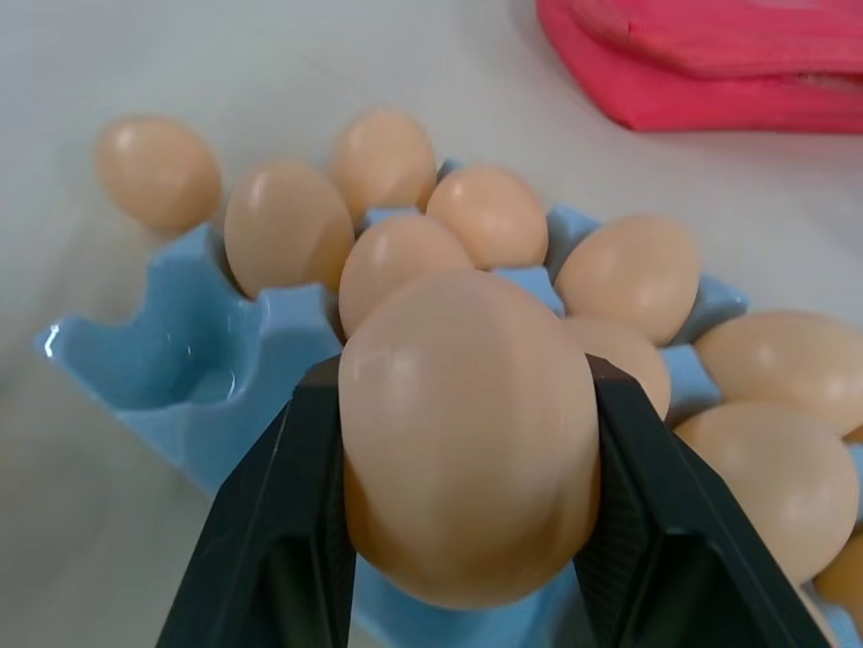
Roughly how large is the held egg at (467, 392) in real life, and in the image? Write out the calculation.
Actual span ≈ 4.5 cm
Edge pixels: (458, 270), (483, 607)
Span in the image = √((483 - 458)² + (607 - 270)²) = 338 px
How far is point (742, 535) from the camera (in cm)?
5.8
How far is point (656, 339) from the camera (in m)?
0.164
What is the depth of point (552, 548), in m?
0.065
